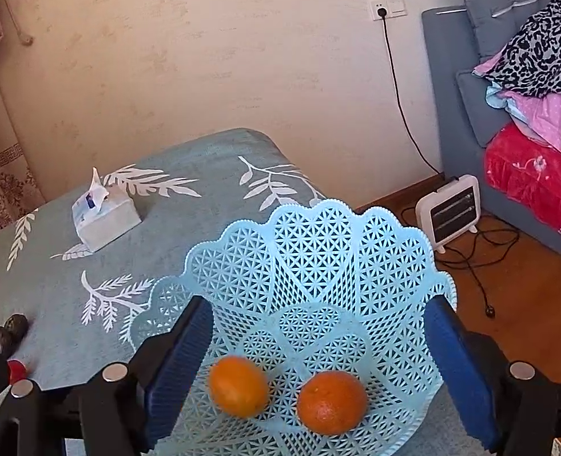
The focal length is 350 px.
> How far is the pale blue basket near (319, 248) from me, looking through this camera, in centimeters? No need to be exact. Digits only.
28
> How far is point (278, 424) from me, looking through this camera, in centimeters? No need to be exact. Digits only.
20
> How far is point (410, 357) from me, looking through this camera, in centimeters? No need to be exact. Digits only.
18
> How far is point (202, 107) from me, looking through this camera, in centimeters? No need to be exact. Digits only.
121
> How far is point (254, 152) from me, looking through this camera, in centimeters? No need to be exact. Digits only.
58
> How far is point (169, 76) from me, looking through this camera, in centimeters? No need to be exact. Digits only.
113
